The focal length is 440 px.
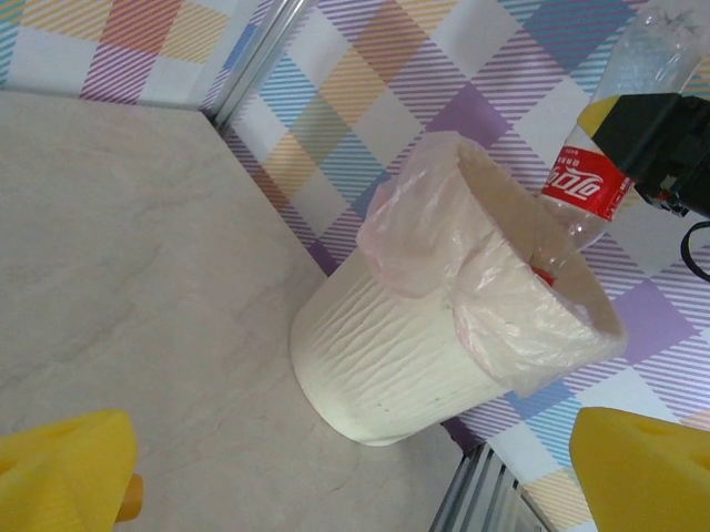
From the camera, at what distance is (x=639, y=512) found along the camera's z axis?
0.07 m

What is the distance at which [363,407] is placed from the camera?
47.0cm

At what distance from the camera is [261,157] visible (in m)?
0.80

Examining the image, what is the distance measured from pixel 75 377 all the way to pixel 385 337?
274mm

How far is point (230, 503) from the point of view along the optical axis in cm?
38.3

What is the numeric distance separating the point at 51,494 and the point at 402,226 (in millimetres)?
360

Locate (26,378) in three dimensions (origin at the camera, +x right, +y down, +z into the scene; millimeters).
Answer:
(-254, 87, 339)

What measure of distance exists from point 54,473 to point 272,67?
2.534 ft

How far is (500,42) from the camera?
57.0cm

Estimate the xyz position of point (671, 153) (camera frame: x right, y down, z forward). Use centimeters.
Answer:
(22.9, -8.1, 30.6)

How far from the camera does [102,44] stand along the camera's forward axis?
0.55m

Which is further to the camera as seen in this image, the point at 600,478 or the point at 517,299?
the point at 517,299

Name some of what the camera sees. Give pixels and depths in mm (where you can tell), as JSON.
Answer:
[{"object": "red label", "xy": [587, 185], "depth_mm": 353}, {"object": "bottle", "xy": [650, 57]}]

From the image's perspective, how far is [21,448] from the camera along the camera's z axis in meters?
0.07

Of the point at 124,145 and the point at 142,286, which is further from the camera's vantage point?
the point at 124,145

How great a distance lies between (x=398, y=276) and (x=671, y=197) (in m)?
0.22

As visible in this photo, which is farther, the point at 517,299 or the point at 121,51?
the point at 121,51

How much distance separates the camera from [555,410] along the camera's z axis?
63.9 cm
